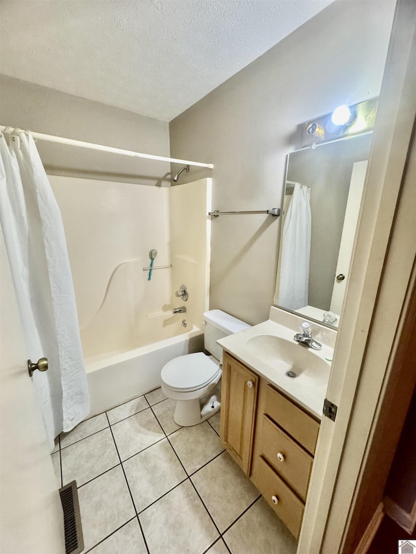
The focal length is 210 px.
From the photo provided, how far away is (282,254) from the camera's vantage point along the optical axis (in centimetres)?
133

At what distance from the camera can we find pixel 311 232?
121cm

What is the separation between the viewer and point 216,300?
194 cm

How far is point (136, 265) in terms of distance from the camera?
228 cm

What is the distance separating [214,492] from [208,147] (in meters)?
2.33

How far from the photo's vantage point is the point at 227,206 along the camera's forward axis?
1661mm

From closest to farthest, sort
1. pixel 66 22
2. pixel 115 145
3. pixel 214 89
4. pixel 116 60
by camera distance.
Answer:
pixel 66 22 < pixel 116 60 < pixel 214 89 < pixel 115 145

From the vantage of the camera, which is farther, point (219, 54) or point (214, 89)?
point (214, 89)

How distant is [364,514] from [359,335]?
2.40ft

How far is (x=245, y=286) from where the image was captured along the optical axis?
1625mm

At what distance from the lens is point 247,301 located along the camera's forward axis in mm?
1631

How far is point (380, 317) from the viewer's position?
47cm

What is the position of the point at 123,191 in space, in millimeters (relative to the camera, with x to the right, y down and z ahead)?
(-818, -828, 2082)

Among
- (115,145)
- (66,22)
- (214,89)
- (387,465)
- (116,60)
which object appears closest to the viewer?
(387,465)

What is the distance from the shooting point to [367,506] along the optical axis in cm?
74

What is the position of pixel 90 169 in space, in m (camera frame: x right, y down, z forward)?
(-1.05, -0.96, 1.91)

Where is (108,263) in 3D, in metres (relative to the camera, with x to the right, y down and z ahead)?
(-0.99, -0.14, 2.12)

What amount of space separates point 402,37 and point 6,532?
115 cm

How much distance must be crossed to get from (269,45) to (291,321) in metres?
1.62

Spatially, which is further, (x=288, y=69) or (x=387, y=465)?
(x=288, y=69)

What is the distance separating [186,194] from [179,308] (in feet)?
3.81

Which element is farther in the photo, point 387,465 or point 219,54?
point 219,54

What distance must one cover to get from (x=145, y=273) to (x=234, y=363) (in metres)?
1.56
